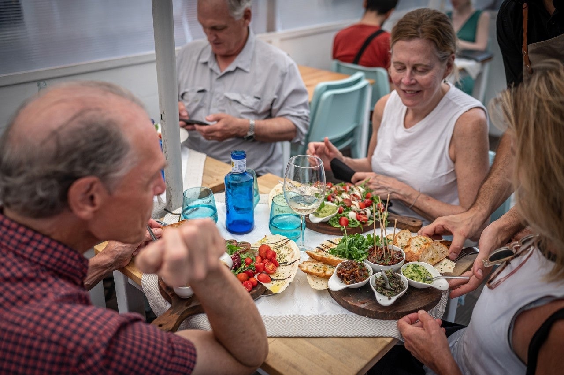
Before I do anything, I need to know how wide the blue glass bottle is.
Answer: 0.2 feet
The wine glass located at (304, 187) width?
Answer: 0.3 feet
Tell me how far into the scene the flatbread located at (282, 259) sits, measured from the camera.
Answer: 4.8 feet
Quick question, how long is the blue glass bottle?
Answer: 0.6 feet
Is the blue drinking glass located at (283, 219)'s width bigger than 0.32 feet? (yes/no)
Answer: no
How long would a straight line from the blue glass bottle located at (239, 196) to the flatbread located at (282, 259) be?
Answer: 0.7 feet
